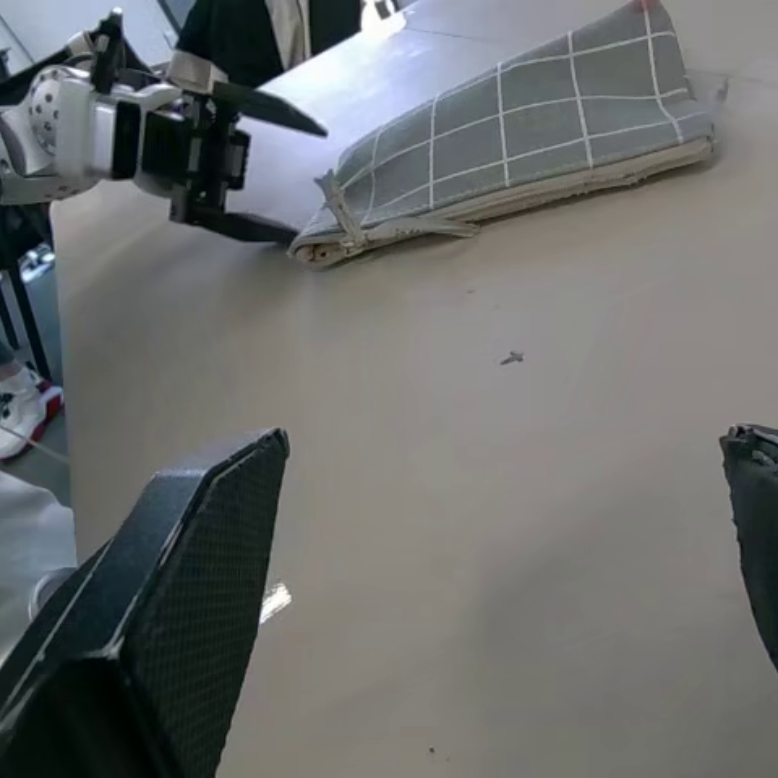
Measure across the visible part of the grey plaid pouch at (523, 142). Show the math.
Physical span ≈ 20.0 cm
Endpoints: (294, 241), (684, 73)
Span in pixels = √((684 - 294)² + (241 - 73)²) = 425 px
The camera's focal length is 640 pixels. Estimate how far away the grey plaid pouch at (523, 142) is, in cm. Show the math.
Depth = focal length · physical span / span in pixels = 640 · 20.0 / 425 = 30.1 cm
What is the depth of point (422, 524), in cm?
18.2
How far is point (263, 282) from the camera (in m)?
0.345
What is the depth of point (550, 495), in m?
0.172
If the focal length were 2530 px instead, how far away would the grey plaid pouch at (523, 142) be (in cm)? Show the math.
Depth = focal length · physical span / span in pixels = 2530 · 20.0 / 425 = 119.1 cm
